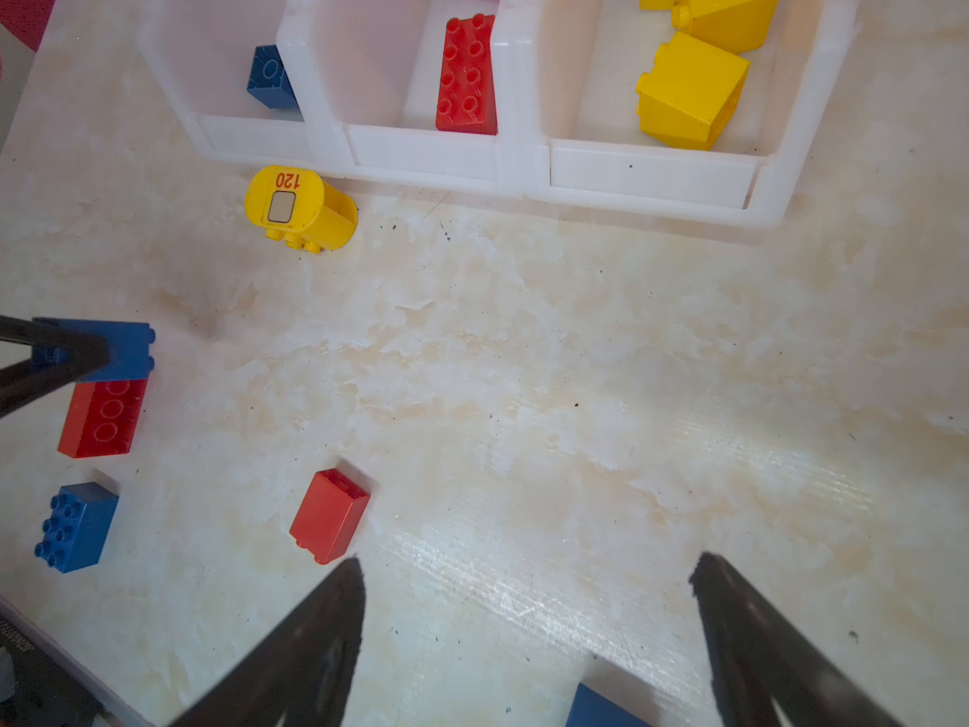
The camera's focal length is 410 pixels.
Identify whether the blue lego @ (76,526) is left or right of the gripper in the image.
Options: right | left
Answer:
left
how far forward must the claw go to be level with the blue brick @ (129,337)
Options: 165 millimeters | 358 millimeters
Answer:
165 millimeters
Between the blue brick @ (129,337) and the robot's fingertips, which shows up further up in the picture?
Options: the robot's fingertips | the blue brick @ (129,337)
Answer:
the blue brick @ (129,337)
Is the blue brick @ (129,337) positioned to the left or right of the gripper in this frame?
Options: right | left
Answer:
left
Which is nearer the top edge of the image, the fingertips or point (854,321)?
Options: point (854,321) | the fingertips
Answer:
point (854,321)
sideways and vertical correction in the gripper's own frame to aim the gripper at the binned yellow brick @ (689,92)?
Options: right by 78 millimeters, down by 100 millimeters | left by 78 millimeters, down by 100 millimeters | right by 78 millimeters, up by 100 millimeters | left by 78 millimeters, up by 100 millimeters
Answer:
right by 78 millimeters, up by 100 millimeters
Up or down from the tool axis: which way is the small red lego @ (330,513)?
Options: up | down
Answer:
down
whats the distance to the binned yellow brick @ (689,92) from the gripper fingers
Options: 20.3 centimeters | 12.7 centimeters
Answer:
20.3 centimeters
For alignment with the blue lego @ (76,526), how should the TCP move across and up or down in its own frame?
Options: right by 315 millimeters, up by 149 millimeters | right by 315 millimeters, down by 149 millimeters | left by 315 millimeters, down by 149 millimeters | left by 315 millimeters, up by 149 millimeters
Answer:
left by 315 millimeters, down by 149 millimeters
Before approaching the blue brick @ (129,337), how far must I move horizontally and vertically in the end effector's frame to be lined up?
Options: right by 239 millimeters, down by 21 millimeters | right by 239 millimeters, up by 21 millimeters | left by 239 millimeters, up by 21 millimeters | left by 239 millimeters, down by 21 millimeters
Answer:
left by 239 millimeters, down by 21 millimeters
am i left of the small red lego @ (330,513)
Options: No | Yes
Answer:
No
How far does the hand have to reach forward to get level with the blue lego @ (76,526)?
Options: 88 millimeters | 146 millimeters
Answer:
146 millimeters
